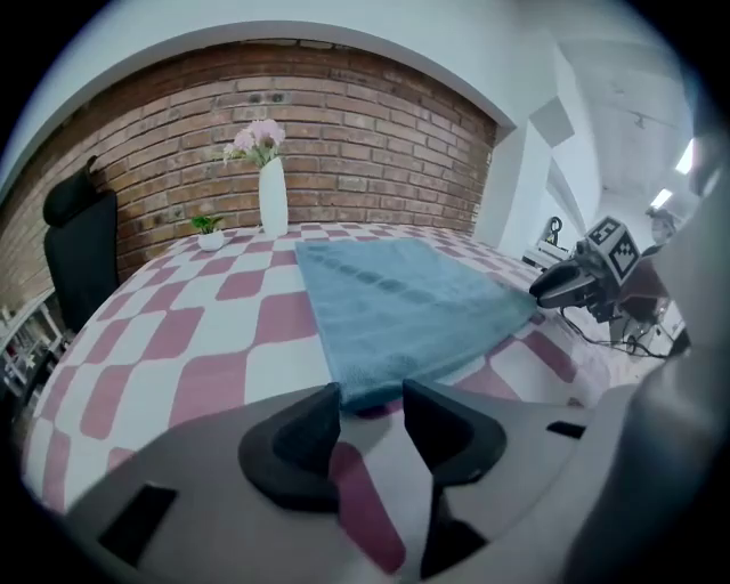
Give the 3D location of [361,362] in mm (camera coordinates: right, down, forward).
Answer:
(-6, 52, 129)

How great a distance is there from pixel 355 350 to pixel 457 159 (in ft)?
3.24

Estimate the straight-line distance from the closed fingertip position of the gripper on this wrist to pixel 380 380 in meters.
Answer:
0.01

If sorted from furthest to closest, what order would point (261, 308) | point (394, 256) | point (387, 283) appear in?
point (394, 256) > point (387, 283) > point (261, 308)

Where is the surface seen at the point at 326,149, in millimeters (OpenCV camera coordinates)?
(-143, -503, 481)

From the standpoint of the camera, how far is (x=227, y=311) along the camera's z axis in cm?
16.7

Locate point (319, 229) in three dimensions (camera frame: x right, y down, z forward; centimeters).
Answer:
(-15.2, -20.6, 51.0)

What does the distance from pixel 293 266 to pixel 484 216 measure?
3.534ft

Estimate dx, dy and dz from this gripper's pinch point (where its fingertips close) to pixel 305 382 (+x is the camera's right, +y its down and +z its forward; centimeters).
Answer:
(-5.5, 1.2, 0.6)

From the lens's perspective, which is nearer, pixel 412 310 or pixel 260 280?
pixel 412 310

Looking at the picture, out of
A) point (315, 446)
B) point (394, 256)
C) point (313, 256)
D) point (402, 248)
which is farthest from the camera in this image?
point (402, 248)

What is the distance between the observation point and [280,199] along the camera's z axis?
379mm

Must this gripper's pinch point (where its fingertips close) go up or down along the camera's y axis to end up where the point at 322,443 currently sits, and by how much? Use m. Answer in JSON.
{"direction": "down", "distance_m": 0.027}

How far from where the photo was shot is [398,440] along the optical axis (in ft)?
0.29

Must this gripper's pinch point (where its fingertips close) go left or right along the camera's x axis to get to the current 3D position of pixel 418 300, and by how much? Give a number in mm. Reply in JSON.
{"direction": "right", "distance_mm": 51}

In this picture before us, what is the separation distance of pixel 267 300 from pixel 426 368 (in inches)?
7.45

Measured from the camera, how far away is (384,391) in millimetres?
116

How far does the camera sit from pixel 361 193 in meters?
0.61

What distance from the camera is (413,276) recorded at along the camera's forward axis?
0.844 ft

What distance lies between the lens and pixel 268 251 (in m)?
0.33

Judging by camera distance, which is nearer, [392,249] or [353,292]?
[353,292]

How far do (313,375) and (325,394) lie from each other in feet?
0.13

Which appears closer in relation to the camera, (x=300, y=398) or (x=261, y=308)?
(x=300, y=398)

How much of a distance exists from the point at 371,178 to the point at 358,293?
0.60m

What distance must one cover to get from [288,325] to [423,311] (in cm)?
14.4

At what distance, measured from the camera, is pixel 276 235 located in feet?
1.38

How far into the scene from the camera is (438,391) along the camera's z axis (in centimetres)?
8.5
